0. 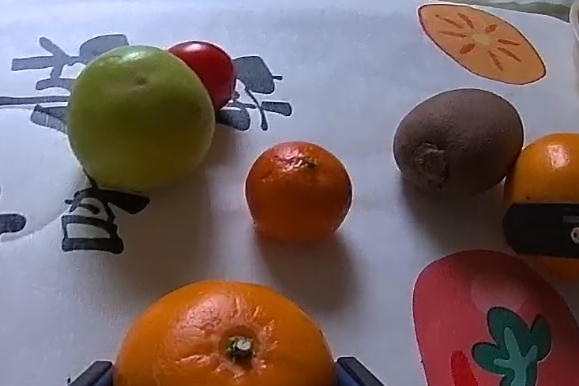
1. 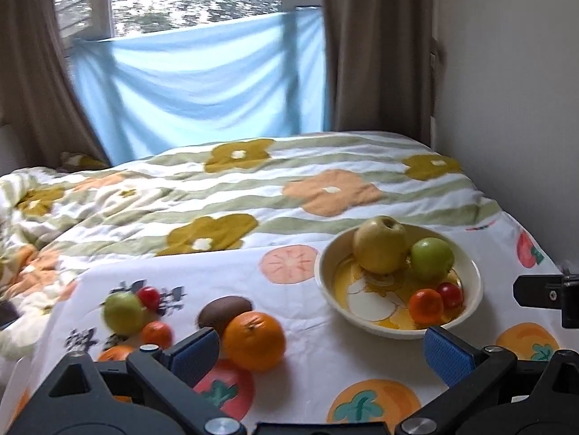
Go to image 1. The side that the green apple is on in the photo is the left.
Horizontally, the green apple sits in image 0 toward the left.
